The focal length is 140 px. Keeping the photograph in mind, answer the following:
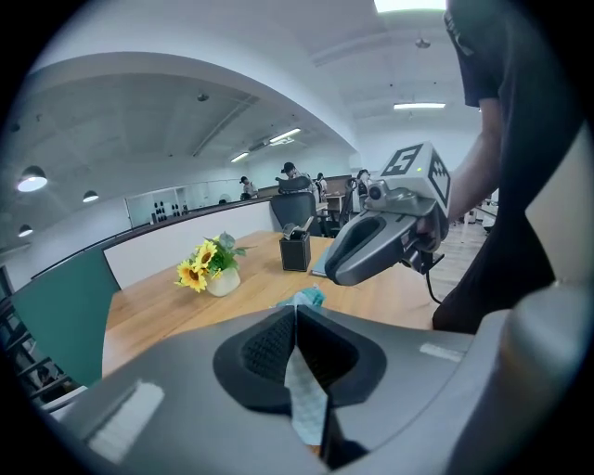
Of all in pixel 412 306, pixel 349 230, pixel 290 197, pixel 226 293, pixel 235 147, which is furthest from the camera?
pixel 235 147

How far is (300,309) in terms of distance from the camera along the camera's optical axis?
0.100 meters

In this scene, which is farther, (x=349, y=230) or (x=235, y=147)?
(x=235, y=147)

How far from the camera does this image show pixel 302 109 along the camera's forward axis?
1.492 m

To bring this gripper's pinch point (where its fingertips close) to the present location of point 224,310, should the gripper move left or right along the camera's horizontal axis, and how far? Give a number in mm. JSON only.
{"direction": "left", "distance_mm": 206}

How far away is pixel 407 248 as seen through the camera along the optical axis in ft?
0.422

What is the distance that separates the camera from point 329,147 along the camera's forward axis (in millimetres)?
3849

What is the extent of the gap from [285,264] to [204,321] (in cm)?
30.7

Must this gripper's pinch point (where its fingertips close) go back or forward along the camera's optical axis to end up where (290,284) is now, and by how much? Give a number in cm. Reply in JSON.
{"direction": "forward", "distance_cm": 31.6}

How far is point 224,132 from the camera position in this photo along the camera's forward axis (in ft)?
11.142

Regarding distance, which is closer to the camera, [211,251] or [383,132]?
[211,251]

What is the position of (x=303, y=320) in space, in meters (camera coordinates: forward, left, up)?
(0.093, -0.005, -0.061)

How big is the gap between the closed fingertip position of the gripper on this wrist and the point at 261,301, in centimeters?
29.9

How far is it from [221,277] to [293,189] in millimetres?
1035

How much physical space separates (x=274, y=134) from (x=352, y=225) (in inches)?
195.12

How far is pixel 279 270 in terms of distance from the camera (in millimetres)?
506

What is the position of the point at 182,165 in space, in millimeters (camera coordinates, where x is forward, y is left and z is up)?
(3947, 4178, 2607)

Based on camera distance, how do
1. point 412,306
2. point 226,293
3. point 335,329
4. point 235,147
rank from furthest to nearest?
point 235,147 > point 226,293 > point 412,306 > point 335,329

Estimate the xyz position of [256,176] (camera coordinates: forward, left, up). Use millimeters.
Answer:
(5200, 1592, 2389)

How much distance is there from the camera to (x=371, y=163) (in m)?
3.307

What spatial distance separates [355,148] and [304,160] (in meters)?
1.683

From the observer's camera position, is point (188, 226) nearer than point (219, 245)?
No

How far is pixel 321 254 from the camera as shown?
1.942ft

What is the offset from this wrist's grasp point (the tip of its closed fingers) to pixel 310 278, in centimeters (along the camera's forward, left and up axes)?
(33.3, -3.7, -8.4)

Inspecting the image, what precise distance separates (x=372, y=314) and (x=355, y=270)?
242 millimetres

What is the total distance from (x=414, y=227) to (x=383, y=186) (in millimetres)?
64

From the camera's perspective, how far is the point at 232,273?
15.92 inches
